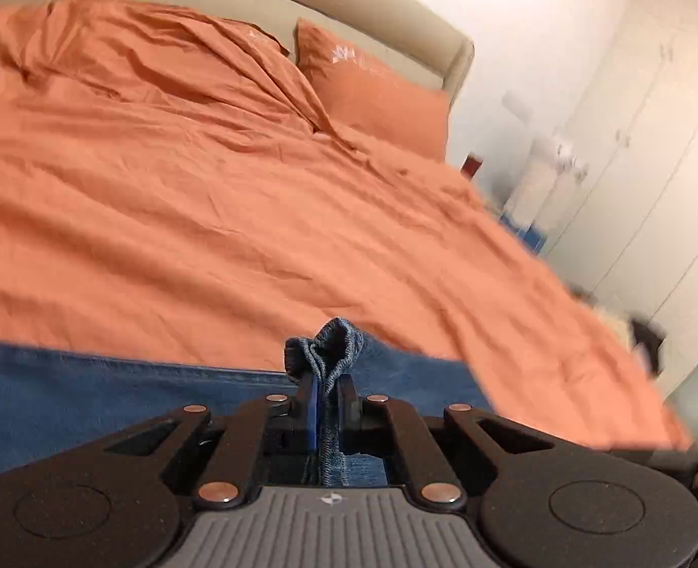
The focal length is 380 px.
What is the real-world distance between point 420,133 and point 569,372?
38.06 inches

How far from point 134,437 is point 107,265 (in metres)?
0.253

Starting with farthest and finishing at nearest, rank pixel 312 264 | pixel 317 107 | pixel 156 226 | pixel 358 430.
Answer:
pixel 317 107, pixel 312 264, pixel 156 226, pixel 358 430

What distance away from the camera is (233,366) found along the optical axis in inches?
10.83

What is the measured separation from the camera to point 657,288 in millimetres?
1735

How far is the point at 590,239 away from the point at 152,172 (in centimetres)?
249.4

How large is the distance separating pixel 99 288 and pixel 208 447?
0.782ft

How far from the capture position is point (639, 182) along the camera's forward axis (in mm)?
1816

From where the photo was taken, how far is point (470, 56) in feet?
4.654

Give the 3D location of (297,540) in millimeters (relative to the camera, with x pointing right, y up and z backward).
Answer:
(-7, -39, -48)

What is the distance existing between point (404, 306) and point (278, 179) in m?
0.289

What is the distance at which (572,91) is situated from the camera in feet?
6.592

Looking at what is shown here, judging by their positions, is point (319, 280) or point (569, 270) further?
point (569, 270)

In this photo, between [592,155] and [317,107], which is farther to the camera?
[592,155]

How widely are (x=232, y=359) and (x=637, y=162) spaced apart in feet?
8.555

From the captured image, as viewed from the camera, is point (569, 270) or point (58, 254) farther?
point (569, 270)

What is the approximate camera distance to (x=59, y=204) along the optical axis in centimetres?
27.5

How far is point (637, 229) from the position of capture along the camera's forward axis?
1.847 m

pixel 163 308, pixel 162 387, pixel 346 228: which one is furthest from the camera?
pixel 346 228

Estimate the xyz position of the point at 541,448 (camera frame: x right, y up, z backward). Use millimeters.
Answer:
(45, -37, -74)

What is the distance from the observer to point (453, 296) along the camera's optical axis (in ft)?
1.793

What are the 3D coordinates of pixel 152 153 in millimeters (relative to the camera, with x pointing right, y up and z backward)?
(-273, 185, -462)

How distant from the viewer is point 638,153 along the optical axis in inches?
71.07
